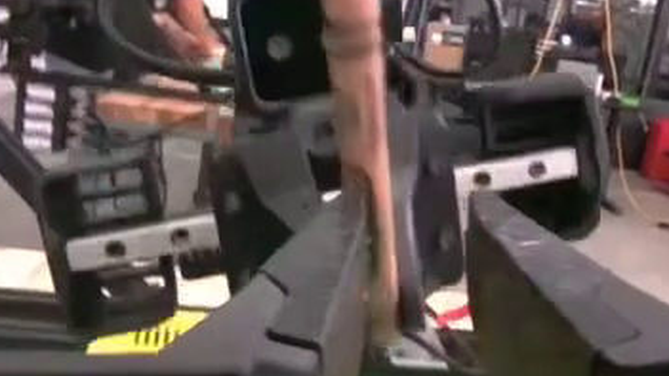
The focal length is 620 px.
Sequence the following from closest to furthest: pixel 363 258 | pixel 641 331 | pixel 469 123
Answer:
pixel 641 331, pixel 363 258, pixel 469 123

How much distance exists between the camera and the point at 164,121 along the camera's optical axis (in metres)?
1.50

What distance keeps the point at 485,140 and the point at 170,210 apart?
0.364 ft

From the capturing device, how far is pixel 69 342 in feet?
1.66

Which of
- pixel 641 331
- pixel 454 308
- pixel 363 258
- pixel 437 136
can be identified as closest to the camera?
pixel 641 331

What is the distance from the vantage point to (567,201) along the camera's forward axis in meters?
0.22

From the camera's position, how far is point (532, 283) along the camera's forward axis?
0.246 ft

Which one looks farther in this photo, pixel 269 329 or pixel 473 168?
pixel 473 168

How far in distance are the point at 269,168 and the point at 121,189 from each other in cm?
5.6

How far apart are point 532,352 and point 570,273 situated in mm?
11

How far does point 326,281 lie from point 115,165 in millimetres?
147

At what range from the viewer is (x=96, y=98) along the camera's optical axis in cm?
155.5

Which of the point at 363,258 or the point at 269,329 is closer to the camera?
the point at 269,329

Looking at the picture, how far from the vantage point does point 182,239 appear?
0.666 ft

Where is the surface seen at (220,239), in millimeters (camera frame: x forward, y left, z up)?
(188, 33, -15)

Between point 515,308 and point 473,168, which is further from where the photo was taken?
point 473,168

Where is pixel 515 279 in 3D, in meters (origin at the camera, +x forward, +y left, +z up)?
(0.080, -0.023, -0.012)

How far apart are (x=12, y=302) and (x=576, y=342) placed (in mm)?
561

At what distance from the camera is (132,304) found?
21.8 centimetres

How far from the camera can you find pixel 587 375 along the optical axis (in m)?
0.06

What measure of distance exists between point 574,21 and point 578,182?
4776 mm

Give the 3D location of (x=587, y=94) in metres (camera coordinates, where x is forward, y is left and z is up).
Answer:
(0.207, -0.087, 0.032)

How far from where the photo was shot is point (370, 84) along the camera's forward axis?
10.4 cm
